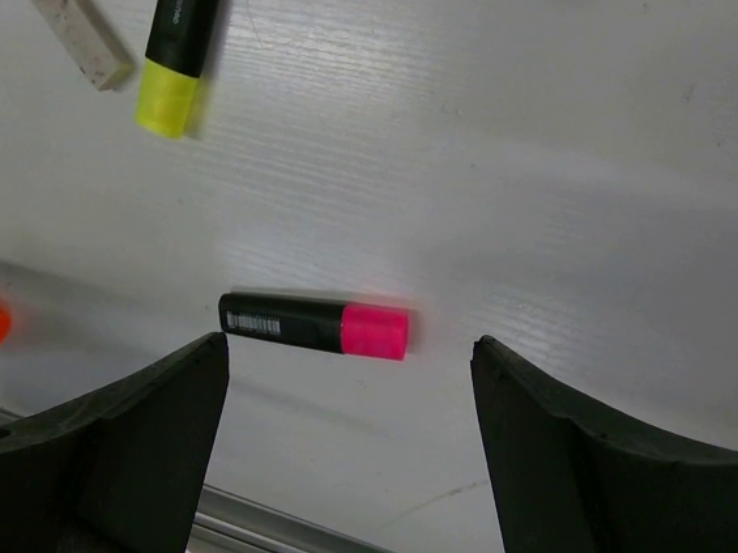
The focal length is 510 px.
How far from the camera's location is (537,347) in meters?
0.254

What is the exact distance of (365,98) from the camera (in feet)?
0.768

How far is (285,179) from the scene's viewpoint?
25.7 centimetres

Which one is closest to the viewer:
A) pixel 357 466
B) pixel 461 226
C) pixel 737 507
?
pixel 737 507

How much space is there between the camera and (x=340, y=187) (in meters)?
0.251

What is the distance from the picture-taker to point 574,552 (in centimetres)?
7.5

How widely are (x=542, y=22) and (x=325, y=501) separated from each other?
0.957 ft

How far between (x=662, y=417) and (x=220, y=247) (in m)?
0.244

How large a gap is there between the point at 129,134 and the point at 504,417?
246 mm

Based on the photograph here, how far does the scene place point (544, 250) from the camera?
23.7cm

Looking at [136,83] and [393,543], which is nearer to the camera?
[136,83]

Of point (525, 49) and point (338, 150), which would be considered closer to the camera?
point (525, 49)

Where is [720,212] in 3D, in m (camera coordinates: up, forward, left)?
(0.027, 0.213, -0.148)

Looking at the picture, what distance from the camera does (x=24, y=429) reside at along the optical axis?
8.0 centimetres

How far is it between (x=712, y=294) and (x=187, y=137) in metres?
0.261

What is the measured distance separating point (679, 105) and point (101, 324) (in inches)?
13.09

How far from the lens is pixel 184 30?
23.0 centimetres

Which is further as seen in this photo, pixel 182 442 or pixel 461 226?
pixel 461 226

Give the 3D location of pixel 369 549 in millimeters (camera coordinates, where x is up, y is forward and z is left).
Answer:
(-179, 334, 0)

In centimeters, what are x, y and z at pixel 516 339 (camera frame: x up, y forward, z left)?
(-3.1, 25.6, -7.4)

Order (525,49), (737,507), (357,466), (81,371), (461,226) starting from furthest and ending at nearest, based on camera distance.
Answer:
(81,371)
(357,466)
(461,226)
(525,49)
(737,507)

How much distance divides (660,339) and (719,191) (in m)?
0.070

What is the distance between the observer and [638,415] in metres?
0.253
